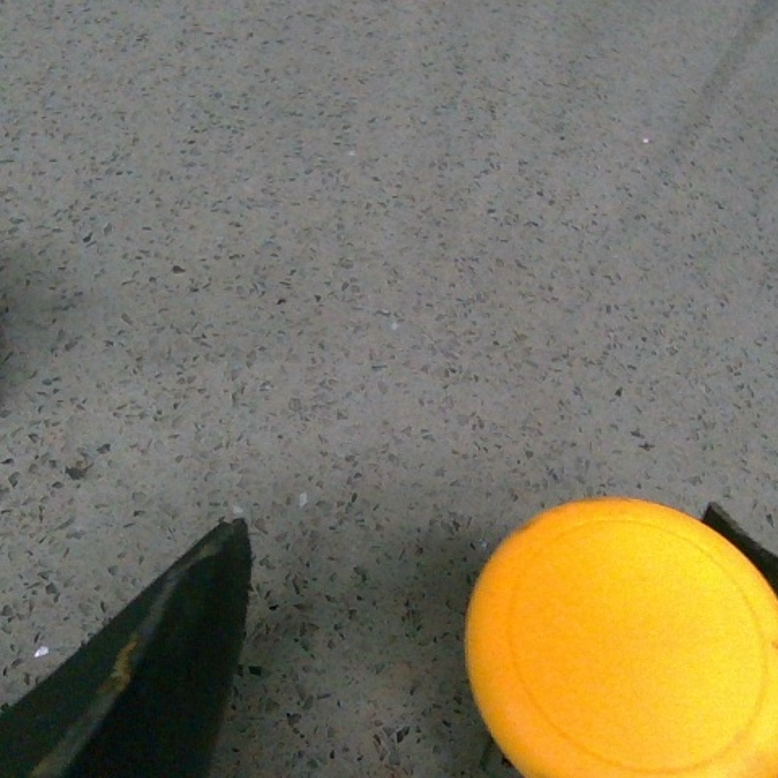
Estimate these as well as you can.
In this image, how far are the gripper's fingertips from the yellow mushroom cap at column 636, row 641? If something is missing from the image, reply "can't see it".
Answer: 3.5 cm
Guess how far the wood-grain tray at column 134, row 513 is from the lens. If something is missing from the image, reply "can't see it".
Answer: can't see it
